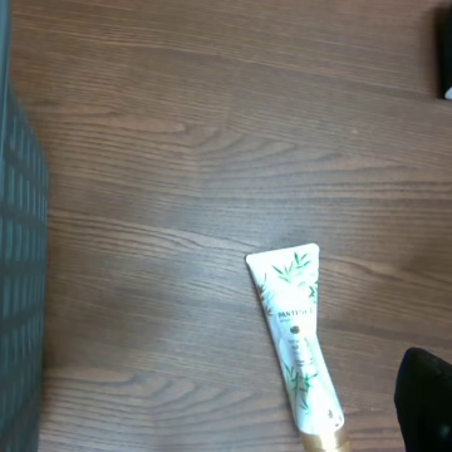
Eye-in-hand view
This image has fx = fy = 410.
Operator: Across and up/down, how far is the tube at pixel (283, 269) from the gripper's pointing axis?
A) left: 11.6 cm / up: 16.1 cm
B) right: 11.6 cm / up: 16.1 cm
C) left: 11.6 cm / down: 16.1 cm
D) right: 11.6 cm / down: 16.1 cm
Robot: D) right: 11.6 cm / down: 16.1 cm
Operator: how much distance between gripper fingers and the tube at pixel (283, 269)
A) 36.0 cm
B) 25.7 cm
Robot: A) 36.0 cm
